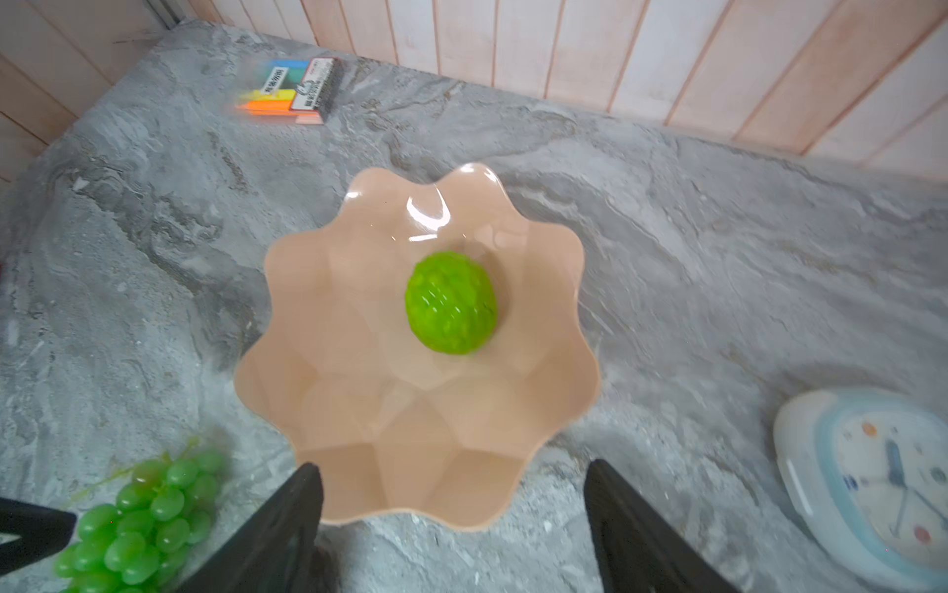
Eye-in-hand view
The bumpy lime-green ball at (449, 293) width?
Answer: ~6 cm
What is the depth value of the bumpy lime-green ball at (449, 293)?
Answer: ~23 cm
